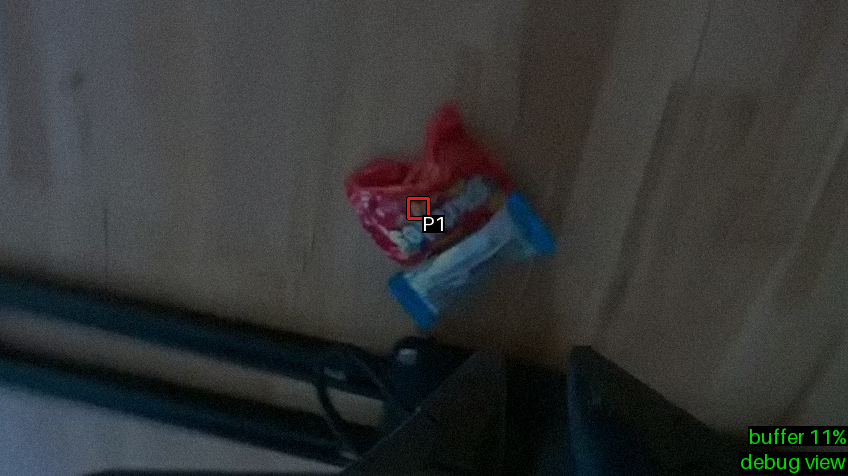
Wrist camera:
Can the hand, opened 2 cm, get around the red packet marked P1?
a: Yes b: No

b

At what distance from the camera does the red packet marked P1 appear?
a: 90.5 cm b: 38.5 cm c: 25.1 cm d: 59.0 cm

c

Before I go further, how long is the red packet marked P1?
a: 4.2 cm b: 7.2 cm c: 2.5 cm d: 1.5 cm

b

